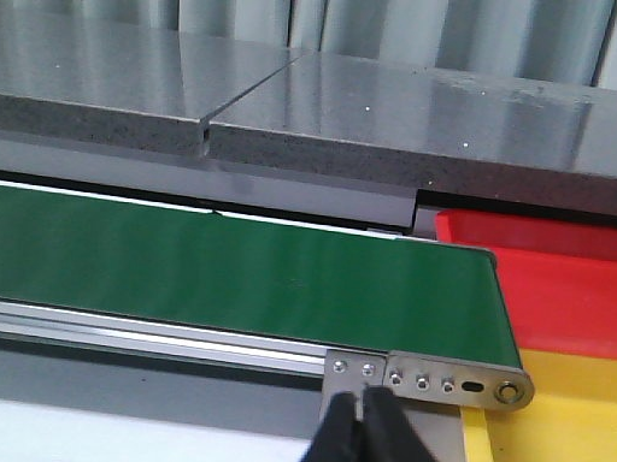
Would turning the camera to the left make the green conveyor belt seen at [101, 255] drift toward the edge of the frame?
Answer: No.
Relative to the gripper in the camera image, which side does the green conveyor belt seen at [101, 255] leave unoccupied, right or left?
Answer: Right.
